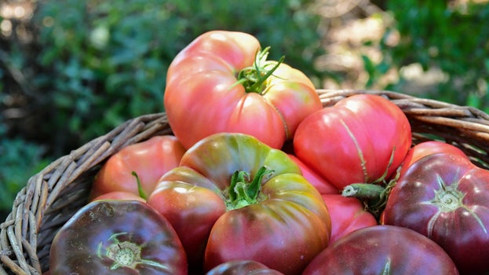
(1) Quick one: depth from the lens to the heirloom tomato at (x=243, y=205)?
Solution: I'd estimate 69.0 centimeters.
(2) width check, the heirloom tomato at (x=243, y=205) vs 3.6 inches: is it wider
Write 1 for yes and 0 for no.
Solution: 1
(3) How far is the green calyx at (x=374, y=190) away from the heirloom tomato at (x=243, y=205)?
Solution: Approximately 10.9 centimeters.
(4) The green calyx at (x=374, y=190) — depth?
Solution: Depth: 74.8 centimeters.
